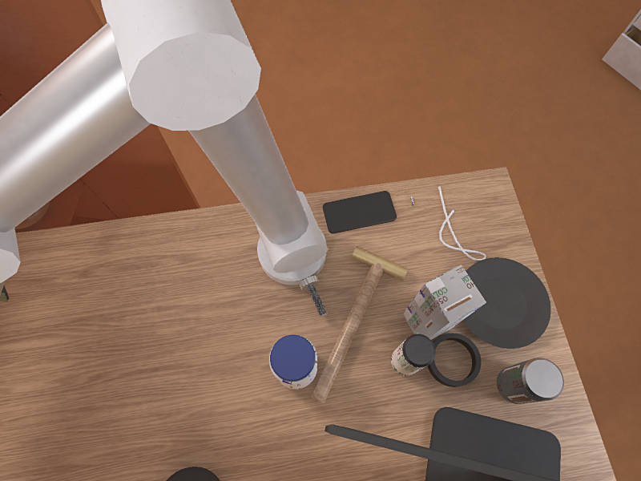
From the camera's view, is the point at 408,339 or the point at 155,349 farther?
the point at 155,349

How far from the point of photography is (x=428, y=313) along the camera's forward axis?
2.467ft

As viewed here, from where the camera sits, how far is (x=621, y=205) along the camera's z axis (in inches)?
73.88

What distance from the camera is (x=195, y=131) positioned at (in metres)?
0.458

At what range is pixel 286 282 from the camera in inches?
35.26

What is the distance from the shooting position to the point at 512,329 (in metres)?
0.878

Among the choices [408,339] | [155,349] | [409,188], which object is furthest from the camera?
[409,188]

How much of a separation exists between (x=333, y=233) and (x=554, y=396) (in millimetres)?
483

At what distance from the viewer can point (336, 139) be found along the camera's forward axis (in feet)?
6.518

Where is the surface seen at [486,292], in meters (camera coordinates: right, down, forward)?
(0.325, 0.101, 0.906)

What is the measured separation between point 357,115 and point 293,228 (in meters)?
1.423

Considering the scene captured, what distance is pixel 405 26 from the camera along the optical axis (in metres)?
2.232

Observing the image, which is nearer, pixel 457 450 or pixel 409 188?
pixel 457 450

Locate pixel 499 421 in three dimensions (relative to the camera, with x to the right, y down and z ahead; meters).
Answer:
(0.314, 0.317, 0.813)

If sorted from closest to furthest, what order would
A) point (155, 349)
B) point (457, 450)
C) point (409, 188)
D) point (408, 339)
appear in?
point (408, 339)
point (457, 450)
point (155, 349)
point (409, 188)

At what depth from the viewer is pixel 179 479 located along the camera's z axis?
0.769 m

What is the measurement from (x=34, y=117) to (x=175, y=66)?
0.139m

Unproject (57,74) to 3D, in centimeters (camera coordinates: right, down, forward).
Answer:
(-21.5, -13.5, 37.8)

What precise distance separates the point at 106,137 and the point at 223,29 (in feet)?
0.474

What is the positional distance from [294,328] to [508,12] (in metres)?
2.124

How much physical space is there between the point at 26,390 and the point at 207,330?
1.103 ft

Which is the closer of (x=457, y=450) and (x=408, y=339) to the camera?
(x=408, y=339)

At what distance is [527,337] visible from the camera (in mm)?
863
